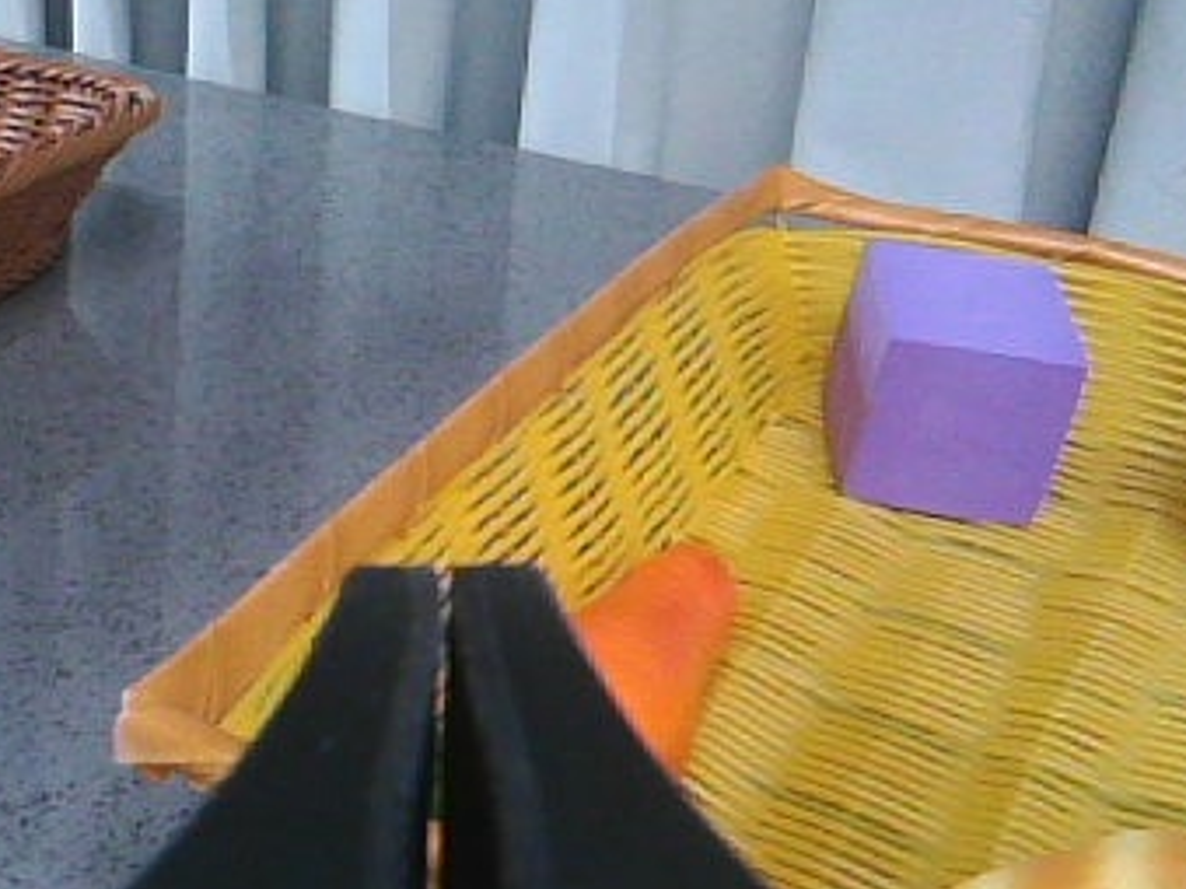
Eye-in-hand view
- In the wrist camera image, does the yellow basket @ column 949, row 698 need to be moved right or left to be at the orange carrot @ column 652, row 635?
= left
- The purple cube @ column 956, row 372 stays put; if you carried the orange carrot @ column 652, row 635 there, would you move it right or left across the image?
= right
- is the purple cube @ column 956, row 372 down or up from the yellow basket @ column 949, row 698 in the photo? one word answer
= up
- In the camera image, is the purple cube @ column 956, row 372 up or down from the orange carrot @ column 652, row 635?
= up
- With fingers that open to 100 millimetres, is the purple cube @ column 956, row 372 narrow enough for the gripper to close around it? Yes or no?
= yes
